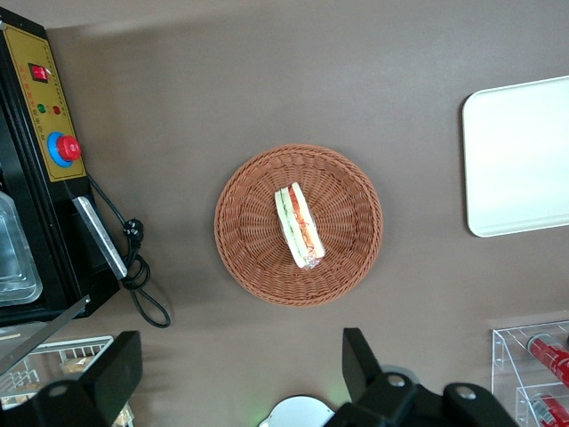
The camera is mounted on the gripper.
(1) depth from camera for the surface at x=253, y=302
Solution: 27.4 in.
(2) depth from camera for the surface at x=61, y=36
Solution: 23.3 in.
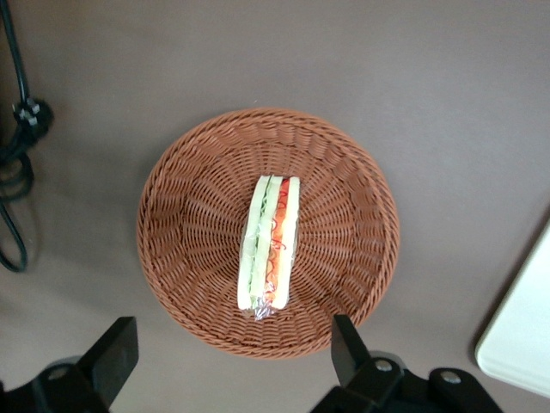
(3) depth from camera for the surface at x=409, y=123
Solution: 15.3 in.
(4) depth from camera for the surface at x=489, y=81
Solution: 14.7 in.
